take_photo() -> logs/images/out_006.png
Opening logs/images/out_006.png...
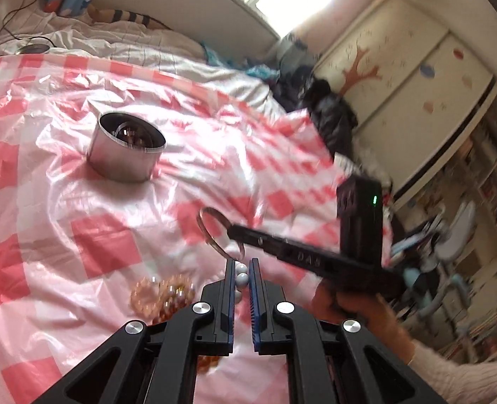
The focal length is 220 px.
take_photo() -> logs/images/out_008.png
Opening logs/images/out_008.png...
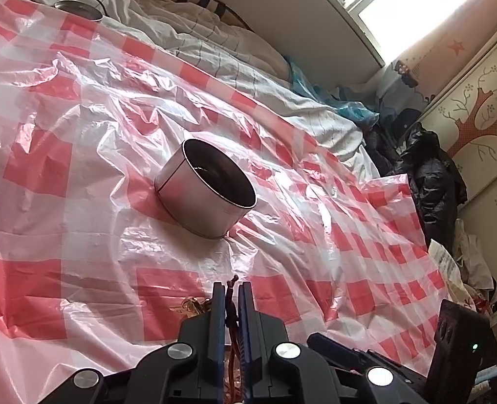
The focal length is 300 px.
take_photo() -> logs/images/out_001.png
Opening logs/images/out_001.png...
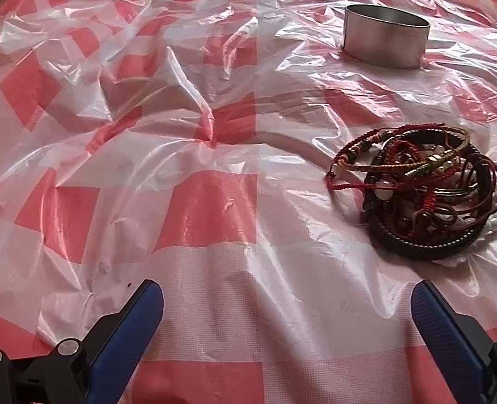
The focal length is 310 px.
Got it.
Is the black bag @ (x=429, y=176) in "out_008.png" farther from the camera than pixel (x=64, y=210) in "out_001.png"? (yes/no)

Yes

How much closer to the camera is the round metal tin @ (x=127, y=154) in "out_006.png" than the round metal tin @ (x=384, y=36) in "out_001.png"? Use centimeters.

4.5 cm

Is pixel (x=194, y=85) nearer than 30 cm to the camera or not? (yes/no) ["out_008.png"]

No

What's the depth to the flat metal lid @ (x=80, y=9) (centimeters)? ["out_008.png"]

Roughly 41.1 cm

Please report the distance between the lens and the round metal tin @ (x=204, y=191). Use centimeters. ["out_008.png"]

Roughly 26.7 cm

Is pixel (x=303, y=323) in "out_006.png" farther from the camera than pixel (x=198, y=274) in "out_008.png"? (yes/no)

No

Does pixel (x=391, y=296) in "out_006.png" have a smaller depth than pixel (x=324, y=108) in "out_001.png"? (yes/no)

Yes

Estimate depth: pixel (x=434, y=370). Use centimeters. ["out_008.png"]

Roughly 16.2 cm

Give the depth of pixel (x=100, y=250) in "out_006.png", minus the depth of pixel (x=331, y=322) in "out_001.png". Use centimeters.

4.2 cm

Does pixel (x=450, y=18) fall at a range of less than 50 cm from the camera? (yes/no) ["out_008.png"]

No

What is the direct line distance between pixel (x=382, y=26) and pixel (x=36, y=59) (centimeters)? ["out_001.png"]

Roughly 32.8 cm

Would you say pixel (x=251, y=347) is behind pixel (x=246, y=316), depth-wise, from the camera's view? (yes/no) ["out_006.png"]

No

